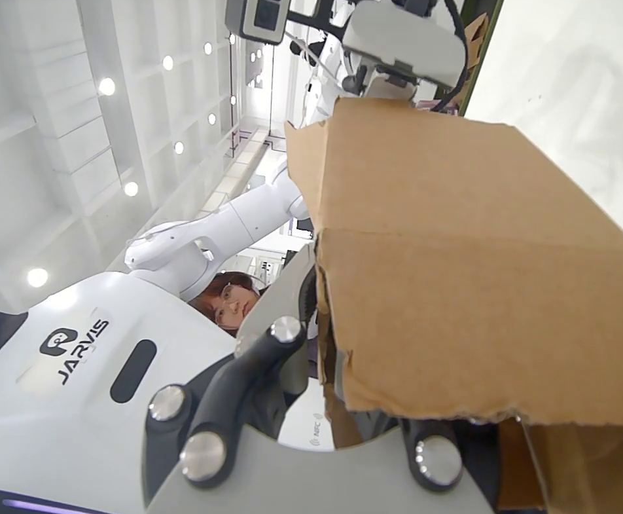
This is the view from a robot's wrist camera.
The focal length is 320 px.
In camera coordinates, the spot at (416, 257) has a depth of 7.0 cm.
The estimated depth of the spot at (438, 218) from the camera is 7.6 cm.
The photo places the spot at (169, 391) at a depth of 7.4 cm.
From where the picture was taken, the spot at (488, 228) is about 7.3 cm away.
